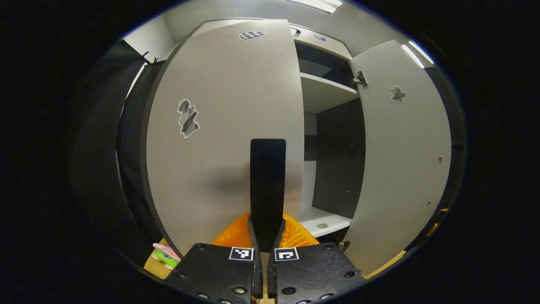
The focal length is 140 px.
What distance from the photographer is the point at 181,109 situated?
0.152 metres

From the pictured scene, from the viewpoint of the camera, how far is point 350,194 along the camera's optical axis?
12.86 inches

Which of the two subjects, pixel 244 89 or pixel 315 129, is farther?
pixel 315 129

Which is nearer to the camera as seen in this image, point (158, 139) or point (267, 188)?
point (267, 188)

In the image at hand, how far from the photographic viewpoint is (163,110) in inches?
5.70

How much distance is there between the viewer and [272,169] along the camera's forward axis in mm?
112

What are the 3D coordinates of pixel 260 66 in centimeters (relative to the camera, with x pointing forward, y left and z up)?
(17.5, 1.4, 16.2)

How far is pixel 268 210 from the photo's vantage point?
4.41 inches

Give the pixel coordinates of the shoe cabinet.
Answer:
(320, 90)

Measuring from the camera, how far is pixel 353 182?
12.70 inches

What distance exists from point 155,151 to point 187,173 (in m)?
0.064

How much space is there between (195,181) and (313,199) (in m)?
0.489

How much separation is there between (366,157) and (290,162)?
22.7 cm

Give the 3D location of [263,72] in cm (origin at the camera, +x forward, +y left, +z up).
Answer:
(17.6, 0.9, 14.6)

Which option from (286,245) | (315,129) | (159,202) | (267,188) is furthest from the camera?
(315,129)

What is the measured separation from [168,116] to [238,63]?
143mm

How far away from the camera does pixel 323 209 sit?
44.8 centimetres

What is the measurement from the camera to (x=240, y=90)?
0.558 feet
